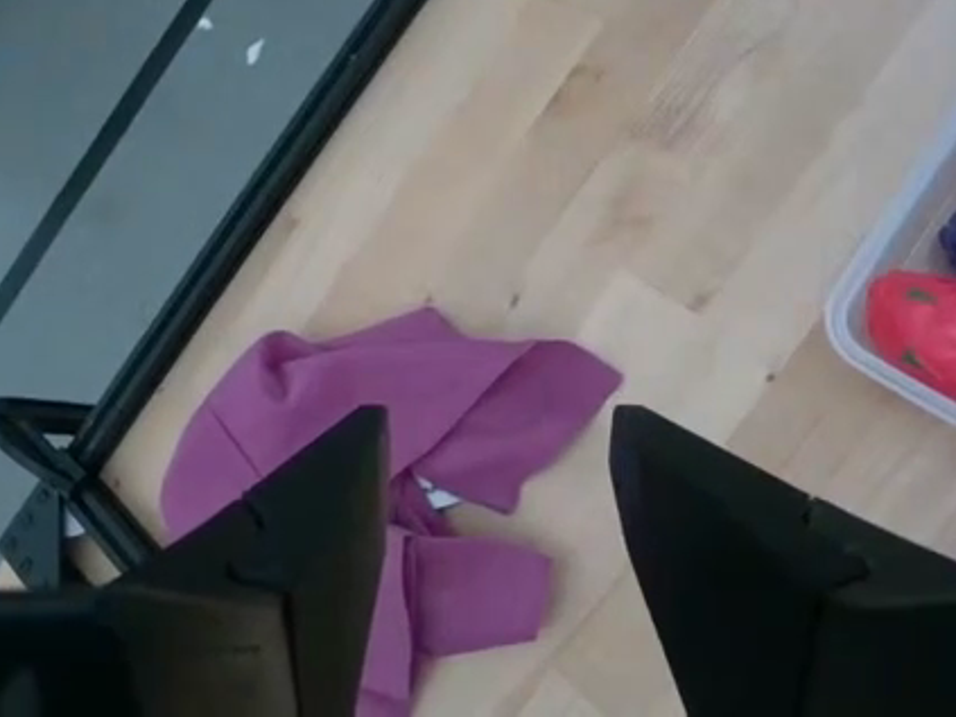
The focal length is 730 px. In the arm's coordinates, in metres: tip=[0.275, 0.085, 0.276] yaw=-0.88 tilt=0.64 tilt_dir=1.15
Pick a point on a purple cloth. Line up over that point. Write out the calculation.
Purple cloth: pixel (432, 435)
Going straight down, the gripper lands at: (637, 467)
Error right in the image ~ -0.103 m
Error up in the image ~ 0.018 m
Image right, in the arm's axes = (cos(yaw), sin(yaw)) = (cos(-0.88), sin(-0.88)) = (0.637, -0.771)
Image up, in the arm's axes = (-sin(yaw), cos(yaw)) = (0.771, 0.637)
Move = error right * image right + error up * image up = -0.103 * (0.637, -0.771) + 0.018 * (0.771, 0.637) = (-0.052, 0.091) m
Target = tip + move = (0.275, 0.085) + (-0.052, 0.091) = (0.223, 0.176) m
Distance to move = sqrt((-0.052)**2 + 0.091**2) = 0.105 m
Lined up before the move (within 0.02 m)? 0.105 >= 0.02, so no
